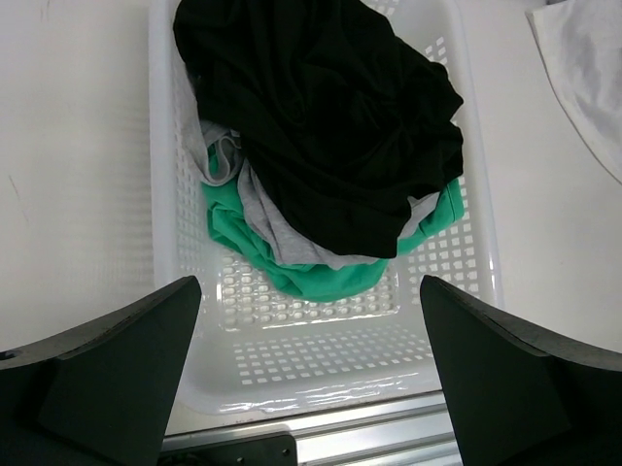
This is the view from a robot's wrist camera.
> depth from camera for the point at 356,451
Around 0.363 metres.
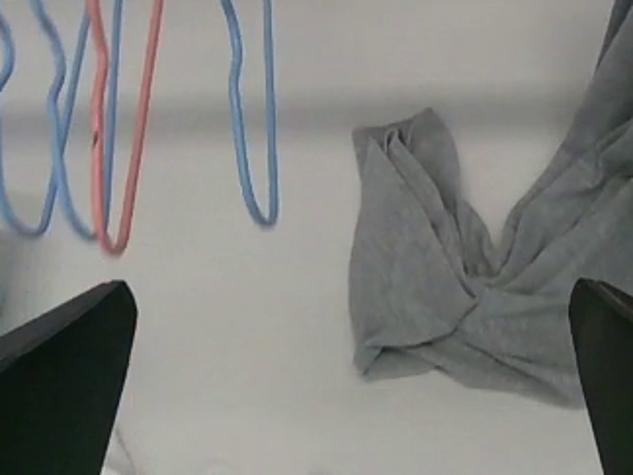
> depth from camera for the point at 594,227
Around 0.519 metres.
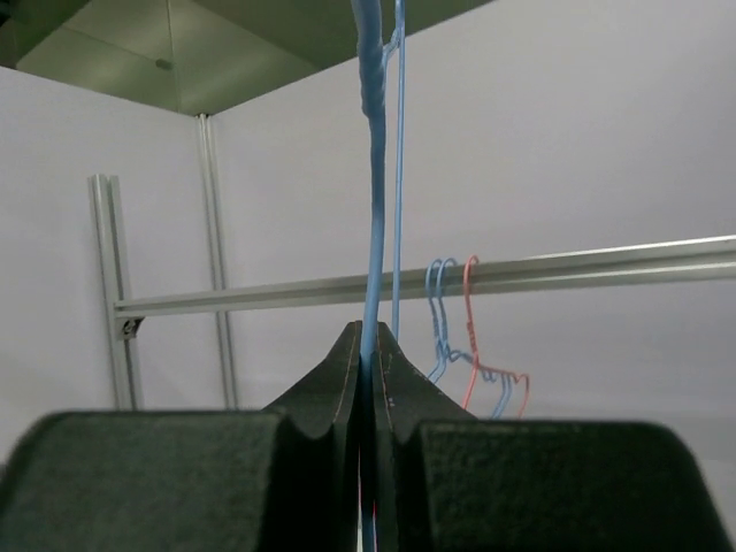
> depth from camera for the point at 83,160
Around 0.835 metres.
